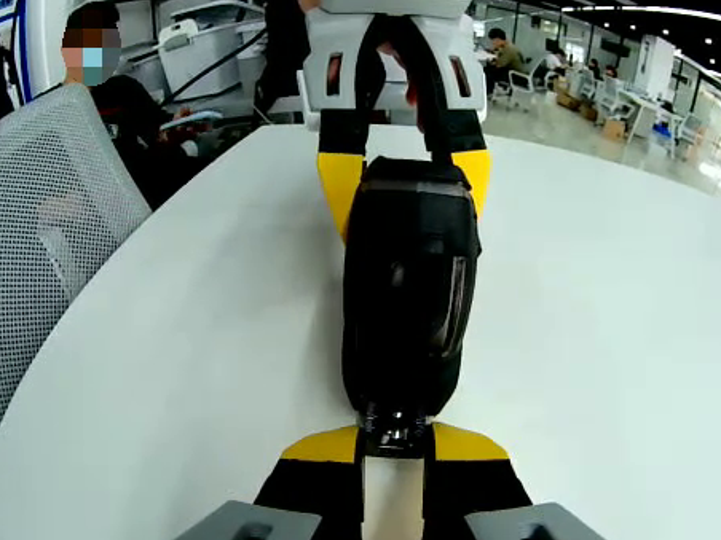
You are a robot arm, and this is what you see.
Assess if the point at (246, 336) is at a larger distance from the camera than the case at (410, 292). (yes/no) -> Yes
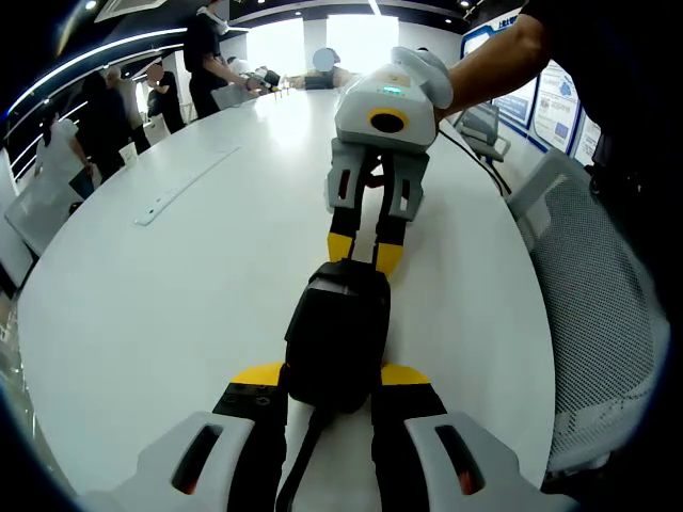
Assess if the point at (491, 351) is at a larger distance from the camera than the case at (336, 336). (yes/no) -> Yes
